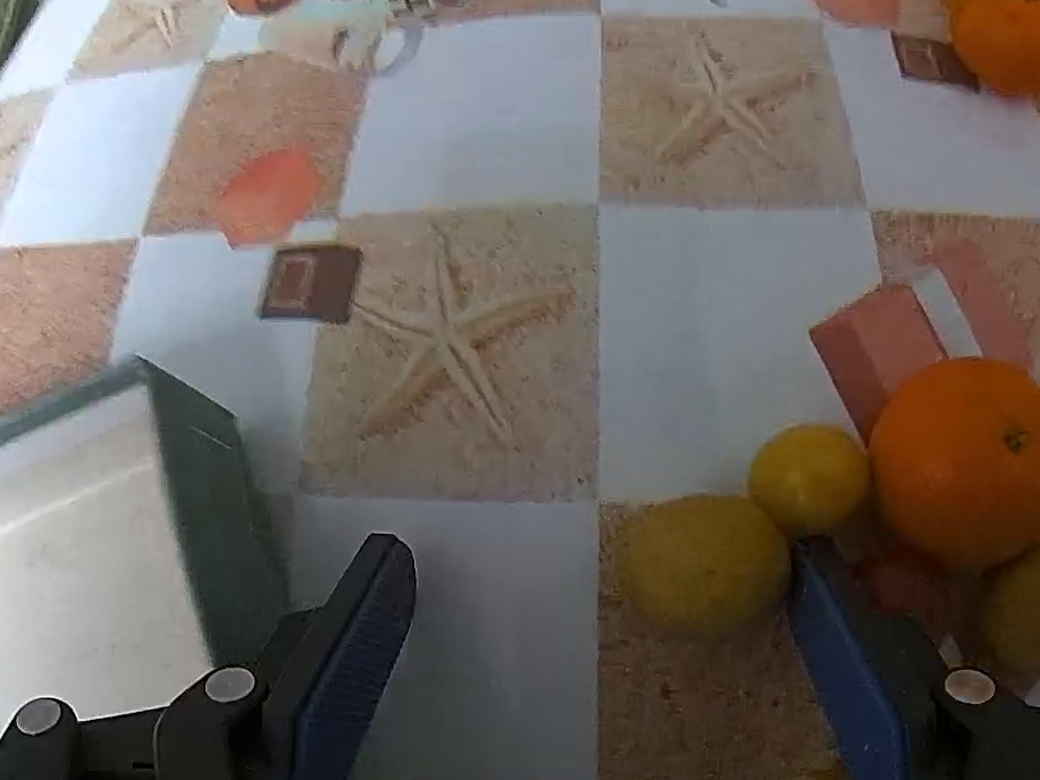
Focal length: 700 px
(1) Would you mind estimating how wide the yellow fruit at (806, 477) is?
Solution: 0.020 m
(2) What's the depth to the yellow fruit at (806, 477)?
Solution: 0.114 m
